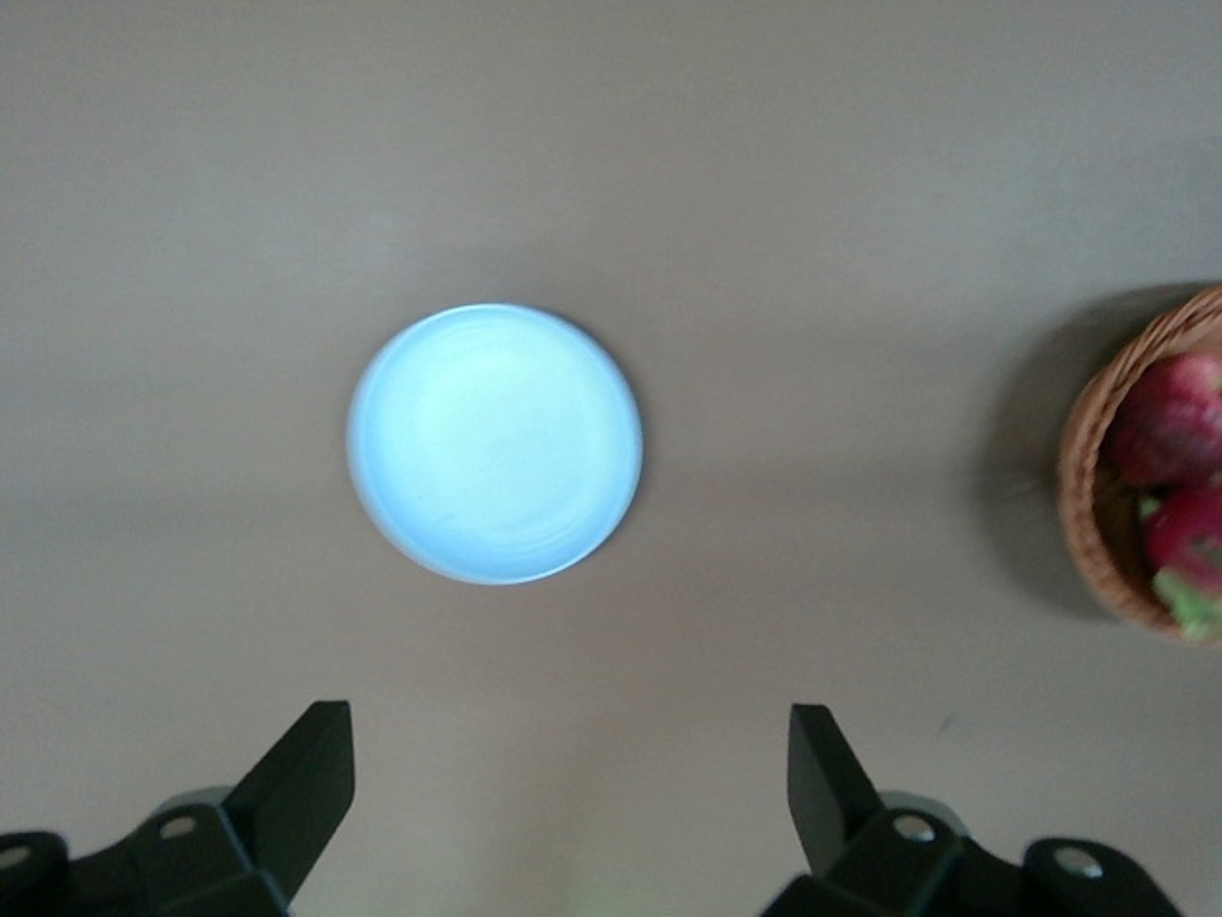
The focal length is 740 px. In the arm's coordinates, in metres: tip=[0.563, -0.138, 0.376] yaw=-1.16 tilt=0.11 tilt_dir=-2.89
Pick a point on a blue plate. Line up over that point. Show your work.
Blue plate: at (493, 425)
Going straight down, the gripper lands at: (611, 451)
Error right in the picture ≈ -0.084 m
Error up in the picture ≈ 0.019 m
Picture right, in the arm's axes = (cos(yaw), sin(yaw)) = (cos(-1.16), sin(-1.16)) = (0.399, -0.917)
Picture up, in the arm's axes = (-sin(yaw), cos(yaw)) = (0.917, 0.399)
Move = error right × picture right + error up × picture up = -0.084 × (0.399, -0.917) + 0.019 × (0.917, 0.399) = (-0.016, 0.085) m
Goal = tip + move = (0.563, -0.138) + (-0.016, 0.085) = (0.547, -0.053) m
Distance to move = √((-0.016)² + 0.085²) = 0.086 m
Lined up before moving (within 0.02 m)? 0.086 ≥ 0.02, so no
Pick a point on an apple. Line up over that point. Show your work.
Apple: at (1165, 434)
Going straight down, the gripper lands at: (611, 451)
Error right in the picture ≈ 0.333 m
Error up in the picture ≈ 0.018 m
Picture right, in the arm's axes = (cos(yaw), sin(yaw)) = (cos(-1.16), sin(-1.16)) = (0.399, -0.917)
Picture up, in the arm's axes = (-sin(yaw), cos(yaw)) = (0.917, 0.399)
Move = error right × picture right + error up × picture up = 0.333 × (0.399, -0.917) + 0.018 × (0.917, 0.399) = (0.149, -0.298) m
Goal = tip + move = (0.563, -0.138) + (0.149, -0.298) = (0.712, -0.436) m
Distance to move = √(0.149² + (-0.298)²) = 0.333 m
Lined up before moving (within 0.02 m)? 0.333 ≥ 0.02, so no
